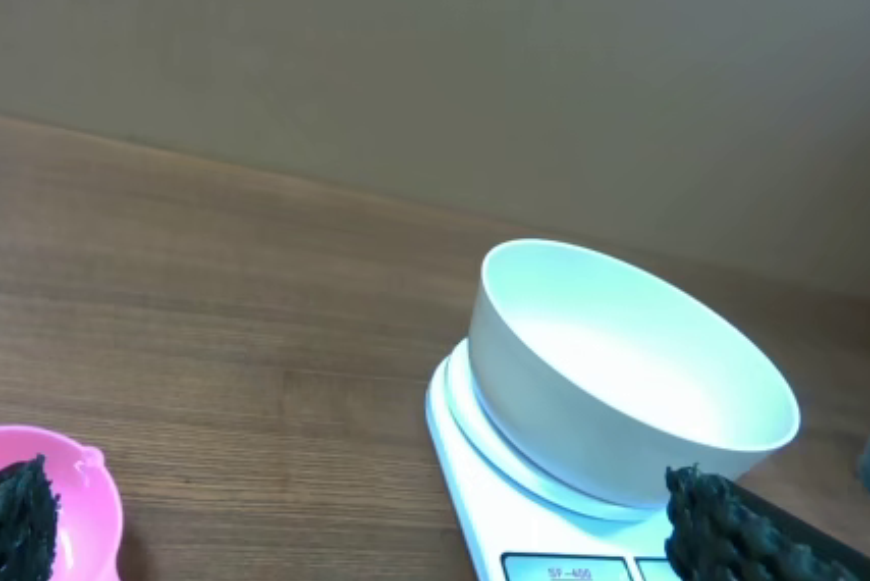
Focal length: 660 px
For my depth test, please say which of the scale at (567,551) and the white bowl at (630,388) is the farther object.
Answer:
The white bowl is farther.
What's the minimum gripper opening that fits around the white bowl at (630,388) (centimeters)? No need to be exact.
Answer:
I'd put it at 13 centimeters.
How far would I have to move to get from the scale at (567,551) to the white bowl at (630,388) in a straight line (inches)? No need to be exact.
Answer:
About 5 inches apart.
